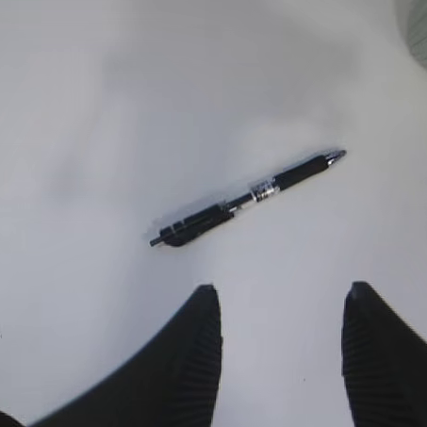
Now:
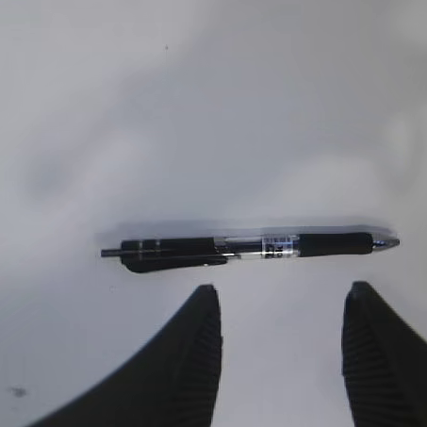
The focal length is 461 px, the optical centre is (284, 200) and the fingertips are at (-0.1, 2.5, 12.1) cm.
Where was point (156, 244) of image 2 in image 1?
[181, 223]
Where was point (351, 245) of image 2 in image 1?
[312, 167]
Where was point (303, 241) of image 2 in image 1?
[279, 180]
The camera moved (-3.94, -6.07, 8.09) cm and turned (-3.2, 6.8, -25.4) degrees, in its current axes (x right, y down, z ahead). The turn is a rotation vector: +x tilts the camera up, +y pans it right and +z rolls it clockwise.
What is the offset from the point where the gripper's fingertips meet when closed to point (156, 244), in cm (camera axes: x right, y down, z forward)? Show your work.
In image 1: (181, 223)
Lens distortion: small
Without the rotation = (181, 223) rotated by (3.2, -6.8, 25.4) degrees = (129, 138)
Shift in y = 138 - 244 = -106 px
Pixels from centre = 138 - 200 = -62 px
Depth = (focal length * move down - pixels from centre * move ahead) / shift = (461 * (-6.07) - (-62) * 8.09) / (-106) = (-2798.27 - (-501.58)) / (-106) = -2296.69 / (-106) = 21.7 cm
Right of the camera = (x - centre x) * depth / focal length = (156 - 284) * 21.7 / 461 = -6.0 cm
Down from the camera = (y - centre y) * depth / focal length = (244 - 200) * 21.7 / 461 = 2.1 cm
From the fingertips = (right, down, depth) - fingertips = (-6.0, 2.1, 21.7) - (-0.1, 2.5, 12.1) = (-5.9, -0.4, 9.6) cm
Is that point where the fingertips would close? no
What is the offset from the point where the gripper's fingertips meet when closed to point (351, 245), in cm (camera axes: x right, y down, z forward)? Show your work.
In image 1: (312, 167)
Lens distortion: small
Without the rotation = (312, 167) rotated by (3.2, -6.8, 25.4) degrees = (276, 145)
Shift in y = 145 - 245 = -100 px
Pixels from centre = 145 - 200 = -55 px
Depth = (focal length * move down - pixels from centre * move ahead) / shift = (461 * (-6.07) - (-55) * 8.09) / (-100) = (-2798.27 - (-444.95)) / (-100) = -2353.32 / (-100) = 23.5 cm
Right of the camera = (x - centre x) * depth / focal length = (351 - 284) * 23.5 / 461 = 3.4 cm
Down from the camera = (y - centre y) * depth / focal length = (245 - 200) * 23.5 / 461 = 2.3 cm
From the fingertips = (right, down, depth) - fingertips = (3.4, 2.3, 23.5) - (-0.1, 2.5, 12.1) = (3.5, -0.2, 11.4) cm
Is that point where the fingertips would close? no
